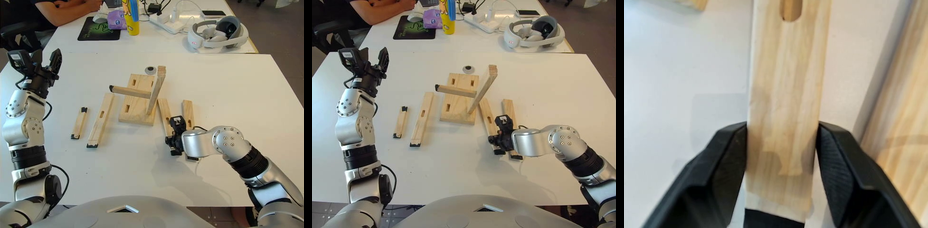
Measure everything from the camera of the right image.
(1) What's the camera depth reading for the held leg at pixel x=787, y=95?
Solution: around 0.080 m
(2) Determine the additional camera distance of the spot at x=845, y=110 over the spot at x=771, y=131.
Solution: around 0.022 m
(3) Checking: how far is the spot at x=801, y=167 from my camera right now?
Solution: around 0.085 m
